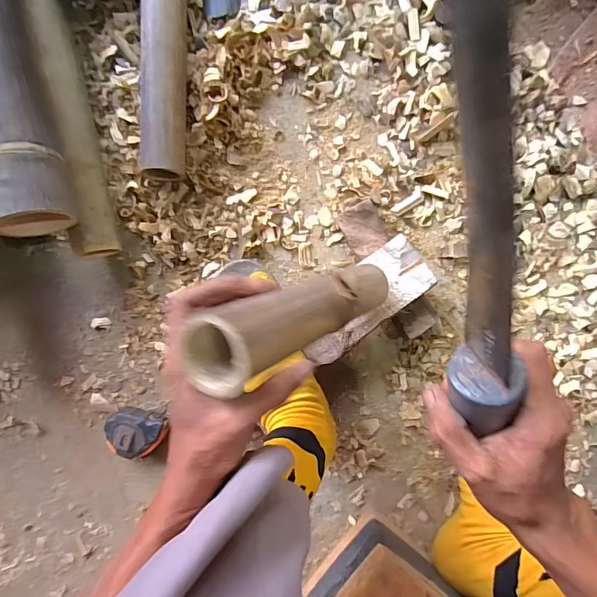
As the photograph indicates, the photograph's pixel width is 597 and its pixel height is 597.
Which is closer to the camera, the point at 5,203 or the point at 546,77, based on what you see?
the point at 5,203

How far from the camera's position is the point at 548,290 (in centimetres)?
50.8

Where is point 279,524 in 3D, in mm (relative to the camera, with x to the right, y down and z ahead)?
(-11, 147, 280)

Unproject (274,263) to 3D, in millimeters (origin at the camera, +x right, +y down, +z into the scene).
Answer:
(-27, -41, 540)

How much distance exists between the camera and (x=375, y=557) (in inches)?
17.31

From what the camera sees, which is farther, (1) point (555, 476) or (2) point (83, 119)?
(2) point (83, 119)

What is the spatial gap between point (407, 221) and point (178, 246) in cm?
27.2

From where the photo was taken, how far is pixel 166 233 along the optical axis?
1.703 ft

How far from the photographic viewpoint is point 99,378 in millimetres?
562

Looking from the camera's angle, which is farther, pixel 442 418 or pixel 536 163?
pixel 536 163

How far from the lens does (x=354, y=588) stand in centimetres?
43.6

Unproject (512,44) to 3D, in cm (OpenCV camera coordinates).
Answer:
(24.8, -29.0, 50.7)

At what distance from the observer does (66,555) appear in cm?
56.9

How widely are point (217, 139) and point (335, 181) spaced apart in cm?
14.3

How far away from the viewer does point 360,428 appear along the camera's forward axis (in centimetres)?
53.2

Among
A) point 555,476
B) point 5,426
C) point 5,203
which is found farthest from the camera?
point 5,426

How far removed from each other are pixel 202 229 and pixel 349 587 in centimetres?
42.3

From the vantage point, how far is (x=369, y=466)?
529mm

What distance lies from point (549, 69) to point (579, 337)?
0.310 metres

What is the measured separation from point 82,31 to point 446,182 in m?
0.453

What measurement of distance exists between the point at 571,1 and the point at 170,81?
0.457 metres

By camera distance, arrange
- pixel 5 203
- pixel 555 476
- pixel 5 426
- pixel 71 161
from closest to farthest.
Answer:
1. pixel 555 476
2. pixel 5 203
3. pixel 71 161
4. pixel 5 426

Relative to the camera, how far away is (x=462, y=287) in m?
0.523
